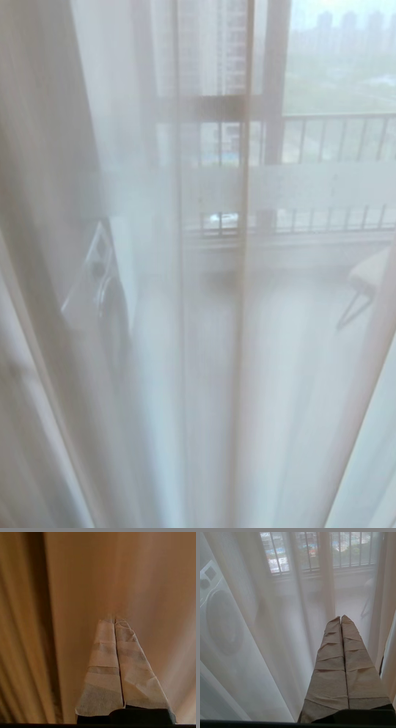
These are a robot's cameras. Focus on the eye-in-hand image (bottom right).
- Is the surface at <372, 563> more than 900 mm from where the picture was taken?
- no
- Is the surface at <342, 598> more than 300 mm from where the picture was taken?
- yes
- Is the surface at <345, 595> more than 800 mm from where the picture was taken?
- no
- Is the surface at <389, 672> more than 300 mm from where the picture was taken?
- yes
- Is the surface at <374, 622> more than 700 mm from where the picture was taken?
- no
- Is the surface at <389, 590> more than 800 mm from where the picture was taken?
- no
